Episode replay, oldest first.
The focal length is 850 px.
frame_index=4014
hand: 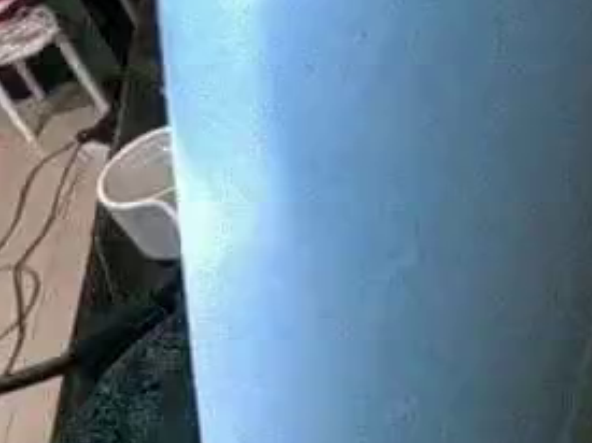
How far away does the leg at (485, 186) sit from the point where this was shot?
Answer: 4.9 centimeters.
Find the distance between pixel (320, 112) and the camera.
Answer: 5.0 centimeters.
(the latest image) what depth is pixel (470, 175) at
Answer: 4.9 centimeters.
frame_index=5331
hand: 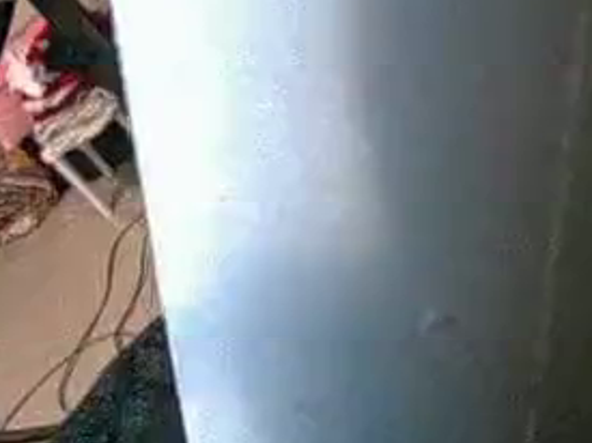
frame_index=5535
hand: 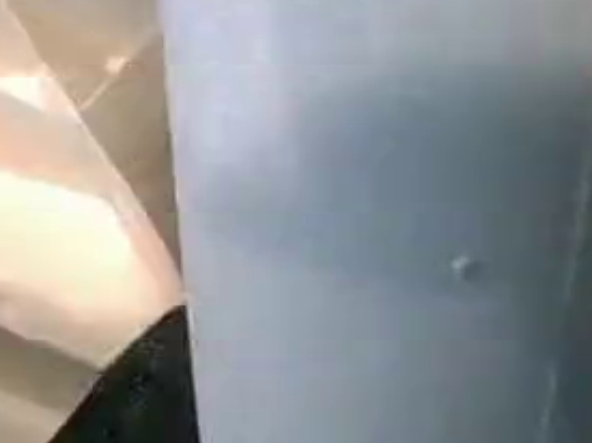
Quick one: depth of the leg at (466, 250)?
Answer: 5.1 centimeters.
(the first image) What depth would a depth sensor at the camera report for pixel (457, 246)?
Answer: 5.1 centimeters.
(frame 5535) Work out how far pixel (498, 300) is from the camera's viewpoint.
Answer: 5.2 centimeters.
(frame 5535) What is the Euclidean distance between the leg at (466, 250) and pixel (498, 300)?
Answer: 0.4 centimeters.
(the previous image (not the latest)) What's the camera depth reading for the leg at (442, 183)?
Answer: 4.9 centimeters.
